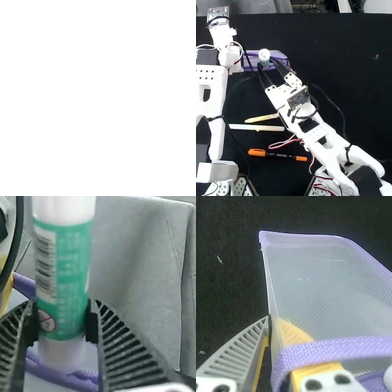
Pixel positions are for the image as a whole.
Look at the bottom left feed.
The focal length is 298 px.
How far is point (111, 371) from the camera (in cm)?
8.8
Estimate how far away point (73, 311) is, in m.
0.120
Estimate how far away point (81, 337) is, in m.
0.128
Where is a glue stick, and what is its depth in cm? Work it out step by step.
Position in the image: (62, 264)
Edge pixels: (35, 269), (88, 269)
Size in the image = 88 − 35 = 53 px
True size ≈ 2.0 cm
Depth = focal length × true size / size in the image = 298 × 2.0 / 53 = 11.2 cm
